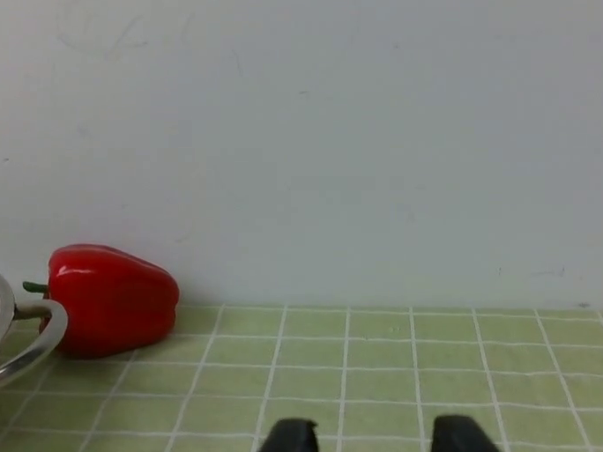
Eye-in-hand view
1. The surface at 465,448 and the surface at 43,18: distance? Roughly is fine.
0.53 m.
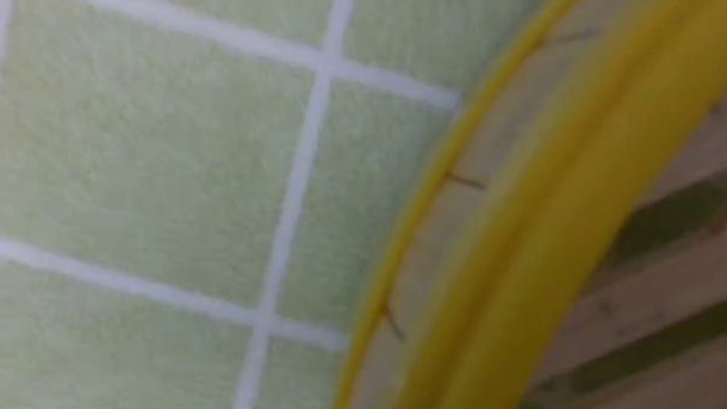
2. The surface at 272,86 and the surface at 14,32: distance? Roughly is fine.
0.04 m.
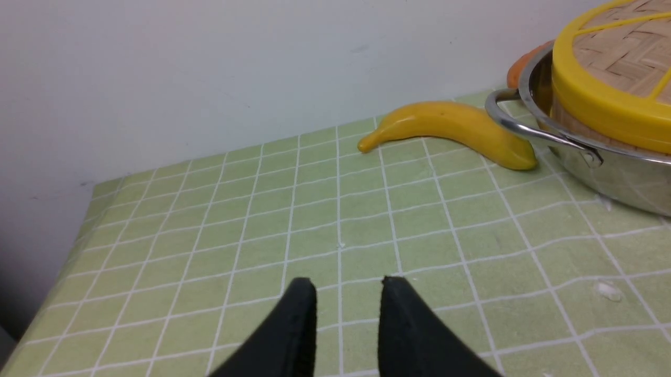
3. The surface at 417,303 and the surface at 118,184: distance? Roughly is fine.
0.56 m.
